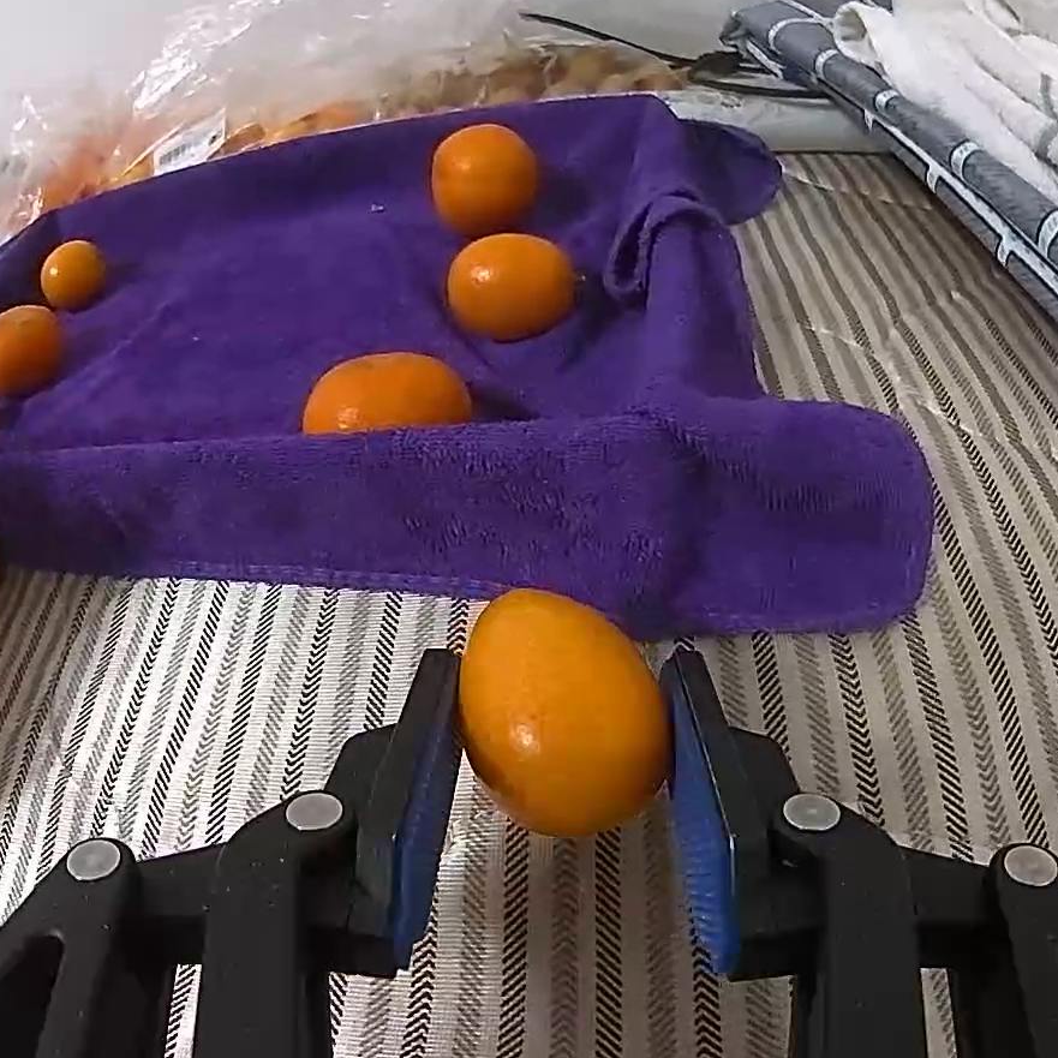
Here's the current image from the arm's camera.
- After a pan to centre the purple towel @ (x=333, y=339) that goes twice as far as needed, on which side of centre does the purple towel @ (x=333, y=339) end up, right or left?
- right
- Does the part of the purple towel @ (x=333, y=339) lie within pixel columns 0 to width / 2?
- yes
